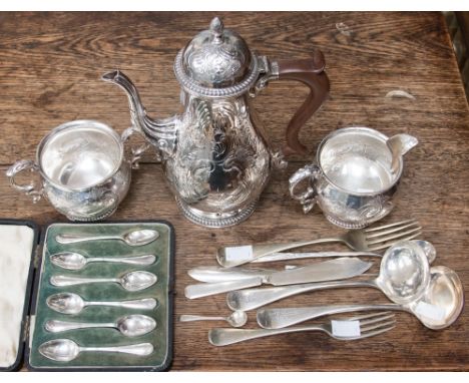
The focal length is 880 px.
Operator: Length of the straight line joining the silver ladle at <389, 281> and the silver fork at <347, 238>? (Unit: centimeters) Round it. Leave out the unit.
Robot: 6
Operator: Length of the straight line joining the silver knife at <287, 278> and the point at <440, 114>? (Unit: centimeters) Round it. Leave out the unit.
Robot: 28
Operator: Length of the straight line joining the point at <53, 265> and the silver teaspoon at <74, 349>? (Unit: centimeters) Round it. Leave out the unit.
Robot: 9
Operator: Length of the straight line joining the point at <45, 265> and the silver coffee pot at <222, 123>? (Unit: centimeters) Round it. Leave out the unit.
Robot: 23
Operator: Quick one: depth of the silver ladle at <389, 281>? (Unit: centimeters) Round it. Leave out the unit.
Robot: 86
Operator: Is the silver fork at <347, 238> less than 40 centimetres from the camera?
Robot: No
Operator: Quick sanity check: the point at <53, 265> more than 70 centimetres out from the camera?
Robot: Yes
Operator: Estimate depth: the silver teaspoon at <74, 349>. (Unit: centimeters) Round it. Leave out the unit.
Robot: 81
